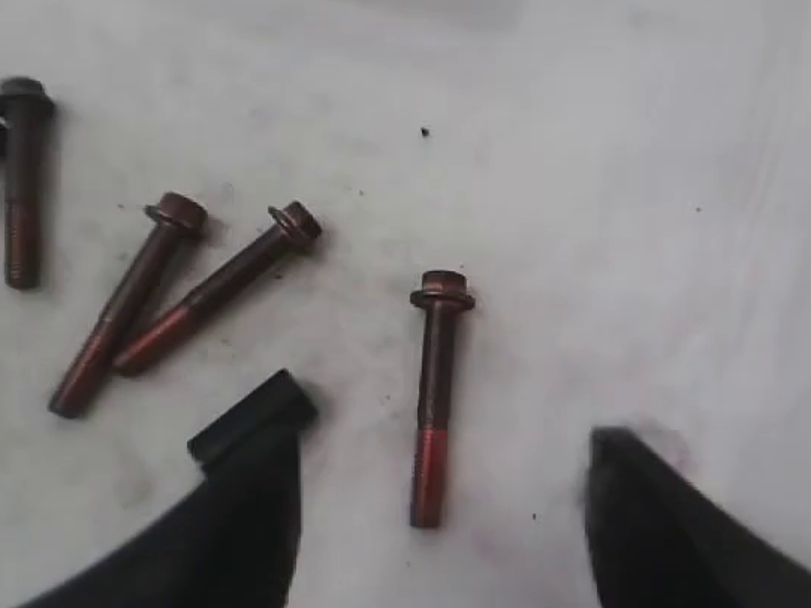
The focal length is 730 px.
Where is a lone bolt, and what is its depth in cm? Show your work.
Location: (437, 399)
Opposite edges: (442, 270), (442, 521)
Size in pixels = 521 - 270 = 251 px
Real size ≈ 7.4 cm
Distance = focal length · real size / size in pixels = 730 · 7.4 / 251 = 21.5 cm
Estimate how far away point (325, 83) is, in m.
0.271
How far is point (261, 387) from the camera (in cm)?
21.3
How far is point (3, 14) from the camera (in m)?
0.281
